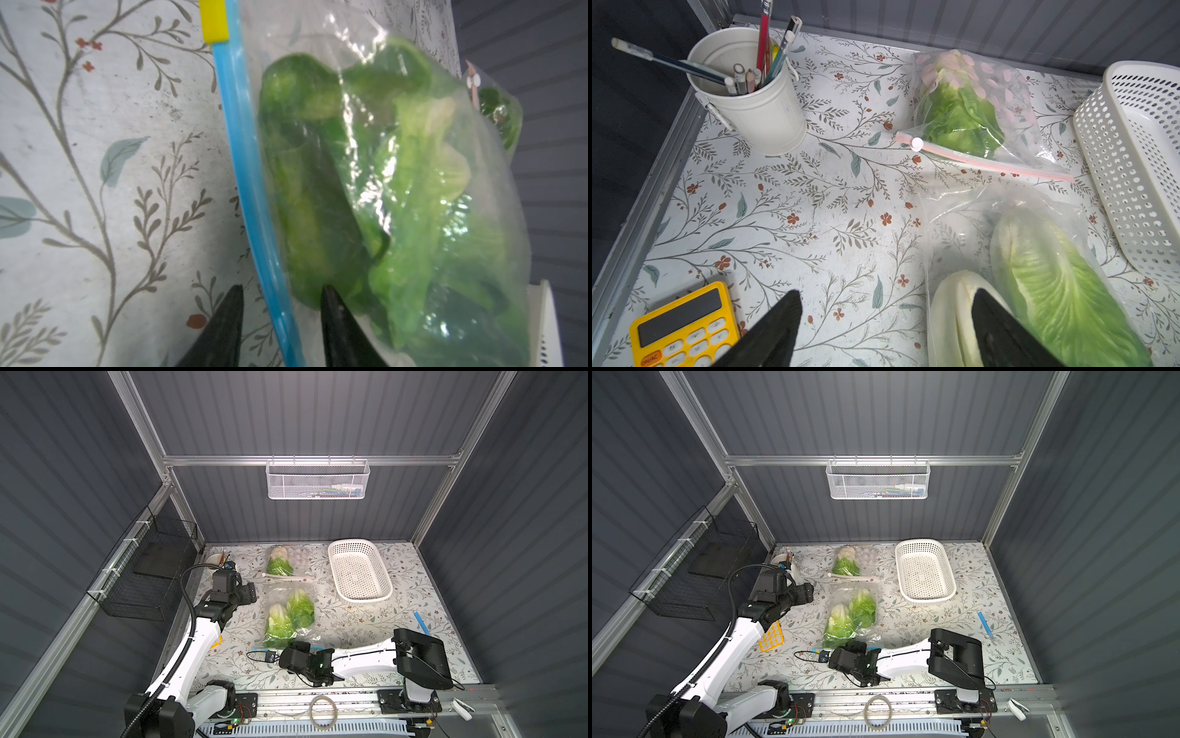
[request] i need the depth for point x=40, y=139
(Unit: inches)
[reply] 3.3
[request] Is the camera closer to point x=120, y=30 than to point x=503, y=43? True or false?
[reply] True.
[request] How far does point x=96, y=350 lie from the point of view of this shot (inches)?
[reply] 3.5
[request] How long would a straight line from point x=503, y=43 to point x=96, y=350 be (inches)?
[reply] 28.5
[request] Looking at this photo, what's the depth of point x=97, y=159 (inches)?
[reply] 3.7
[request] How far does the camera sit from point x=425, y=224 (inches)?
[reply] 3.5
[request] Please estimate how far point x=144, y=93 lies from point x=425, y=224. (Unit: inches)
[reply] 5.8
